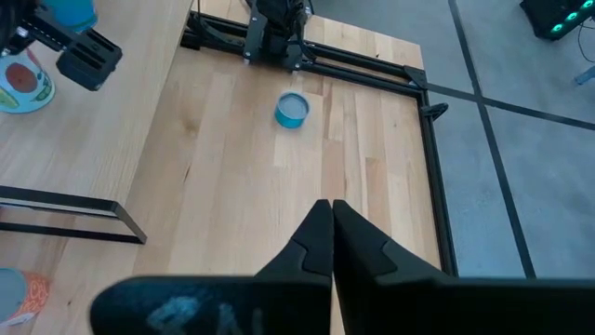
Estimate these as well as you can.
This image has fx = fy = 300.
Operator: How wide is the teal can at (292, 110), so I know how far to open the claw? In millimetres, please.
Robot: 62
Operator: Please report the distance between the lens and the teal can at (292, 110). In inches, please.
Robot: 23.1
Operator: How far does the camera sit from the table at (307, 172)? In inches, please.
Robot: 22.4
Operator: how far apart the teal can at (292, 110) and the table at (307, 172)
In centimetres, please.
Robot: 12.6
